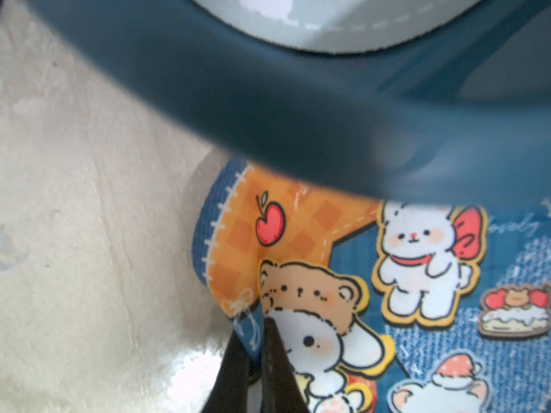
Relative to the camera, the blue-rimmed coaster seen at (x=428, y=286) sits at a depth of 10.2 cm.
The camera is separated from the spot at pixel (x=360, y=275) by 9.9 cm.
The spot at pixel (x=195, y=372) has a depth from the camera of 9.3 cm.
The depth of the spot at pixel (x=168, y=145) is 8.2 cm.
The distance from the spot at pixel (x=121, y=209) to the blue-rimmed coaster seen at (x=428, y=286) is 12.5 cm.
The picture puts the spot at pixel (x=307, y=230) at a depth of 9.5 cm.
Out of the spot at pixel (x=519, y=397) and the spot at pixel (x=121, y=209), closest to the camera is the spot at pixel (x=121, y=209).
